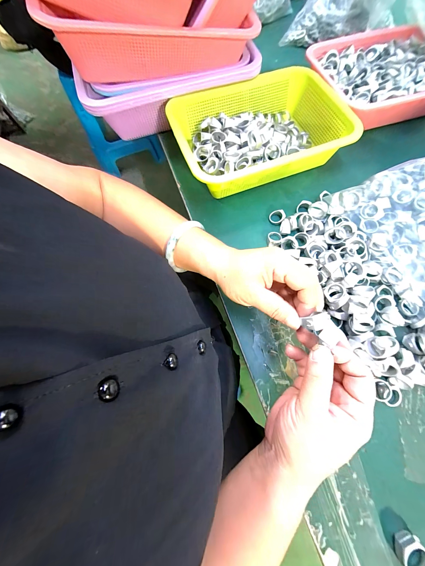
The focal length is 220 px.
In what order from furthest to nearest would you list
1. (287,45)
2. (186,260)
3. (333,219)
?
(287,45)
(333,219)
(186,260)

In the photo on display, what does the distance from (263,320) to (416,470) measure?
0.22 m

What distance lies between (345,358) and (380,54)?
1.827 ft

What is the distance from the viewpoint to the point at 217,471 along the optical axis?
18.5cm

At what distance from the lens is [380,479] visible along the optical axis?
0.777 ft

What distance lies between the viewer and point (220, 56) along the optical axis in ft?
1.05

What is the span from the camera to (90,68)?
300 millimetres

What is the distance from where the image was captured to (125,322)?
0.15 meters

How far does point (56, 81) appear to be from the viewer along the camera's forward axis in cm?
159.2

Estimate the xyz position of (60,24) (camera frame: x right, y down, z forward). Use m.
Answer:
(-0.177, -0.305, 0.240)

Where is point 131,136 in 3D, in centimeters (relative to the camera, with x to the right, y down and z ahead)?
(-15.0, -27.9, 39.4)

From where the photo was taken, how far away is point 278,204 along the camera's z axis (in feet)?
1.15

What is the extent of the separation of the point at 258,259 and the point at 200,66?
35.8 centimetres

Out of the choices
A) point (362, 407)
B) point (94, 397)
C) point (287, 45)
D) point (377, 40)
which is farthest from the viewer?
point (287, 45)

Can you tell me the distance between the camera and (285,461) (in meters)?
0.18

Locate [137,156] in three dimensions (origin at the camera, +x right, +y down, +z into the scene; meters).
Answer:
(-0.429, -0.753, 1.235)

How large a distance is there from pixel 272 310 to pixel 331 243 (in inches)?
6.61

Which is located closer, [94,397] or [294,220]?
[94,397]

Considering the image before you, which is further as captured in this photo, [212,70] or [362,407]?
[212,70]

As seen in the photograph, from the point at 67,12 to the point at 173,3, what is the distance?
5.12 inches

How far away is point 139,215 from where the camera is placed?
26.4cm

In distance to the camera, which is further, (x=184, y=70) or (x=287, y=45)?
(x=287, y=45)

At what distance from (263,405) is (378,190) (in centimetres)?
34.4
